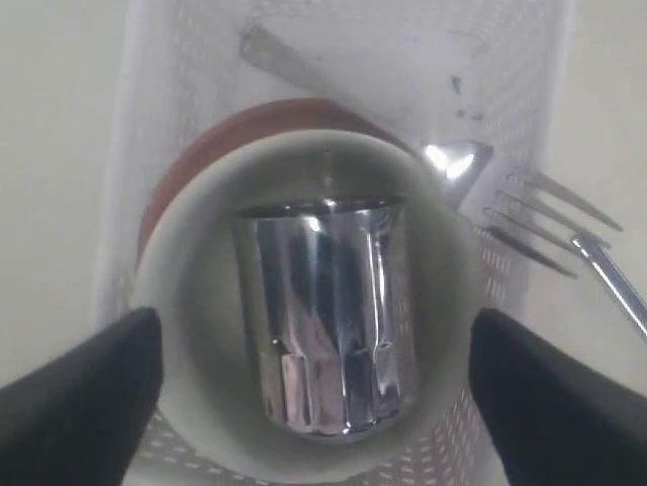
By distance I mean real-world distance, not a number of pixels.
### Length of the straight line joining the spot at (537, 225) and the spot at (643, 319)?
6.6 centimeters.

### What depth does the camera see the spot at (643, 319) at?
24.3 centimeters.

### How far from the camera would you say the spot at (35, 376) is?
8.3 centimeters.

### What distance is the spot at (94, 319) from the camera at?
29.2 centimeters.

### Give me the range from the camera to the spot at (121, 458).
9.9 centimeters.

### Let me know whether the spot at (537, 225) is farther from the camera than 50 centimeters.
No.

